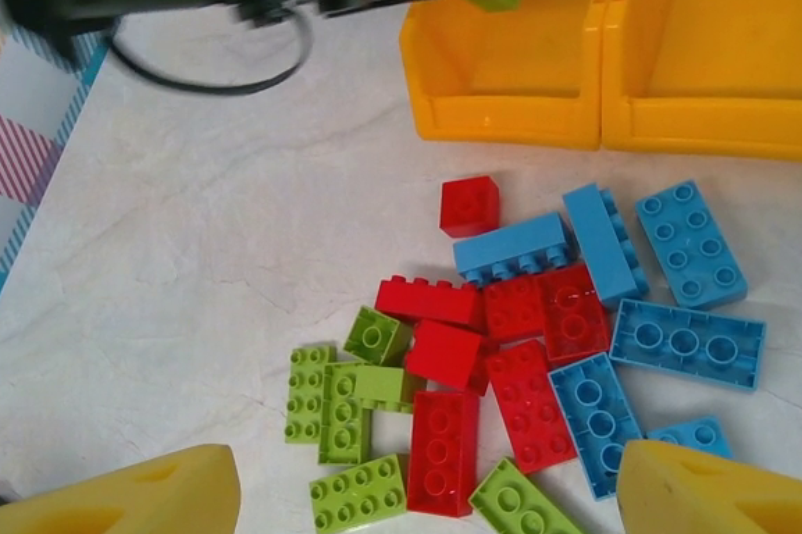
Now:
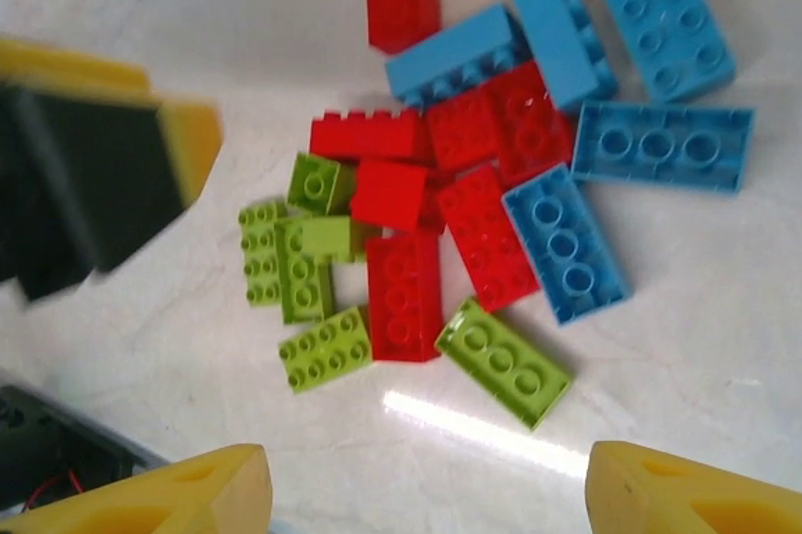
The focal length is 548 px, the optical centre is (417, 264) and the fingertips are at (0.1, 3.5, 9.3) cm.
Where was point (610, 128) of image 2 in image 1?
[644, 323]
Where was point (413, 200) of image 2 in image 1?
[466, 362]
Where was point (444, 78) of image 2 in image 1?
[502, 263]
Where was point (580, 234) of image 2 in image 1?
[616, 416]
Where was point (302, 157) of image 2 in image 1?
[365, 311]
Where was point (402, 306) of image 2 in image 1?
[442, 459]
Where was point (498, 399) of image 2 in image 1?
out of view
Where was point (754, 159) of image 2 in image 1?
[765, 364]
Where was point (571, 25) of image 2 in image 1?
[615, 238]
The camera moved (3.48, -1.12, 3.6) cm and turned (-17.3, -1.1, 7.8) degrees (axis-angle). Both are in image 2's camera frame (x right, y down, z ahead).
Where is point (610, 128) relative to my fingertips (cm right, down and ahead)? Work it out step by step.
Match in image 1: (644, 323)
Lens distortion: small
Without the rotation = (644, 323) rotated by (17.3, 1.1, -7.8) degrees = (656, 123)
Shift in x = 656 - 610 = 46 px
Pixels from centre = 656 - 417 = 239 px
Depth = (focal length · move right - pixels from centre · move ahead) / shift = (548 · 3.48 - 239 · 3.6) / 46 = (1907.04 - 860.4) / 46 = 1046.64 / 46 = 22.8 cm
Right of the camera = (x - centre x) · depth / focal length = (610 - 417) · 22.8 / 548 = 8.0 cm
Down from the camera = (y - centre y) · depth / focal length = (128 - 264) · 22.8 / 548 = -5.7 cm
From the fingertips = (right, down, depth) - fingertips = (8.0, -5.7, 22.8) - (0.1, 3.5, 9.3) = (7.9, -9.2, 13.5) cm
Between the fingers? no
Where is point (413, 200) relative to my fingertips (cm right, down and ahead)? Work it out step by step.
Match in image 1: (466, 362)
Lens distortion: small
Without the rotation = (466, 362) rotated by (17.3, 1.1, -7.8) degrees = (478, 187)
Shift in x = 478 - 413 = 65 px
Pixels from centre = 478 - 417 = 61 px
Depth = (focal length · move right - pixels from centre · move ahead) / shift = (548 · 3.48 - 61 · 3.6) / 65 = (1907.04 - 219.6) / 65 = 1687.44 / 65 = 26.0 cm
Right of the camera = (x - centre x) · depth / focal length = (413 - 417) · 26.0 / 548 = -0.2 cm
Down from the camera = (y - centre y) · depth / focal length = (200 - 264) · 26.0 / 548 = -3.0 cm
From the fingertips = (right, down, depth) - fingertips = (-0.2, -3.0, 26.0) - (0.1, 3.5, 9.3) = (-0.3, -6.5, 16.7) cm
Between the fingers? no
